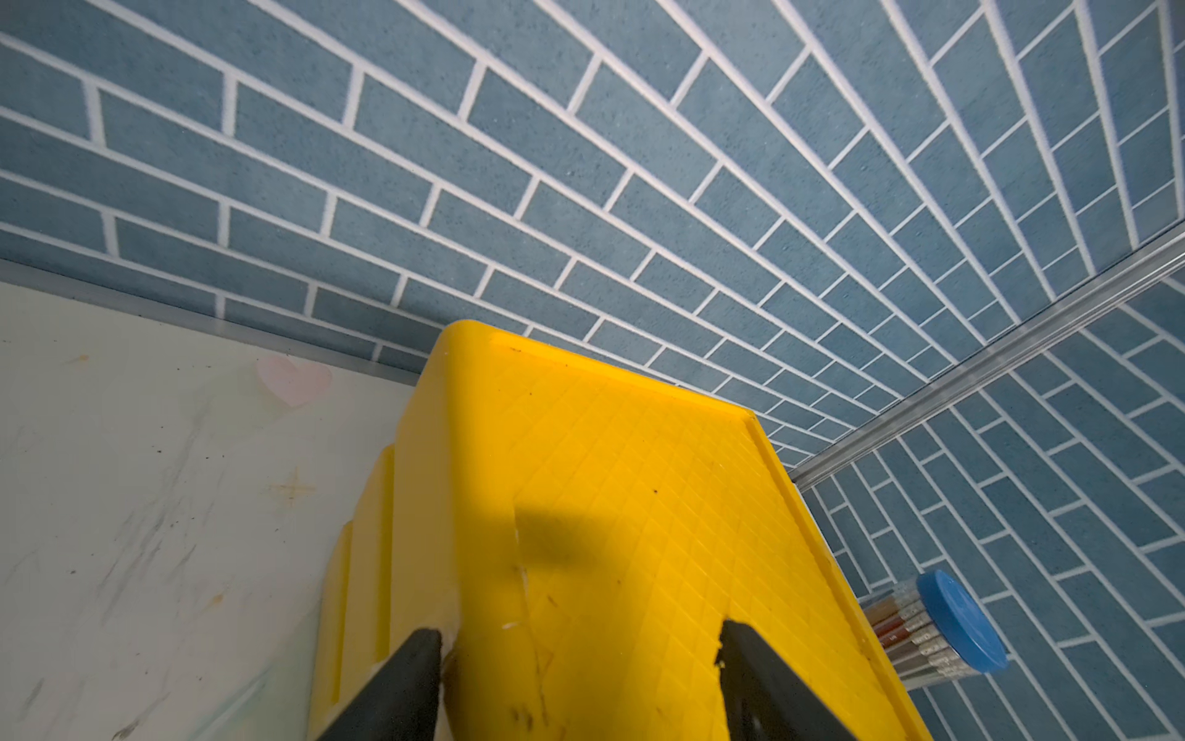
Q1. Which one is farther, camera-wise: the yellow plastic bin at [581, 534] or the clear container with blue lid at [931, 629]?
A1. The clear container with blue lid.

